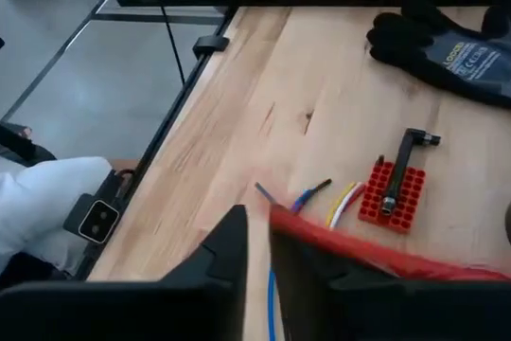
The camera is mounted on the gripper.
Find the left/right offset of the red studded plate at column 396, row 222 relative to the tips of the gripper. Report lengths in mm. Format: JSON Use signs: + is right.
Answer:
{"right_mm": 148}
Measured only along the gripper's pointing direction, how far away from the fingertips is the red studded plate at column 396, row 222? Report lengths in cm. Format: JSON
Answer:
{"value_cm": 15.3}
